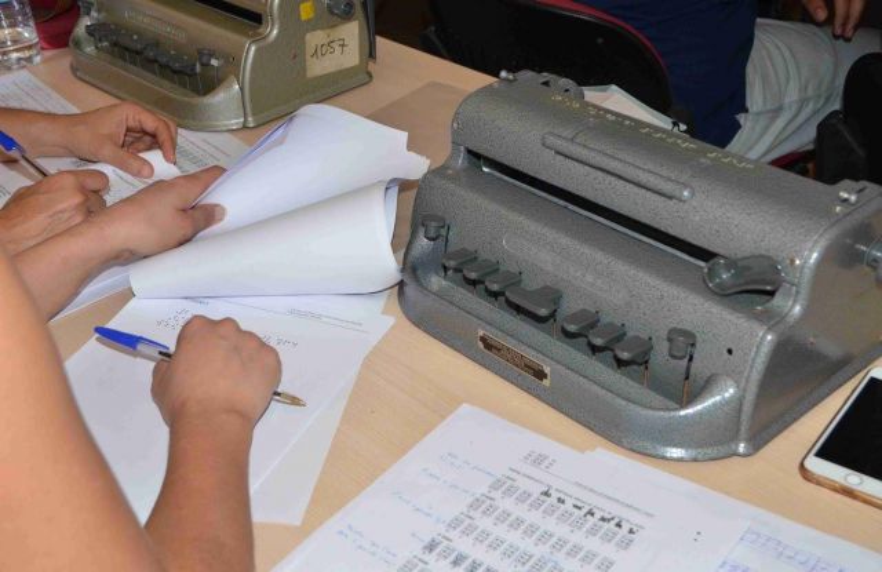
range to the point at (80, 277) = 115.1 centimetres
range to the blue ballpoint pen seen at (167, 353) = 106.9 centimetres
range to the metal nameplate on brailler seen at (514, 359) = 105.6 centimetres
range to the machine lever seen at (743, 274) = 96.4 centimetres
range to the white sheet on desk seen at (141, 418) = 103.2 centimetres
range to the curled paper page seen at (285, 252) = 113.7 centimetres
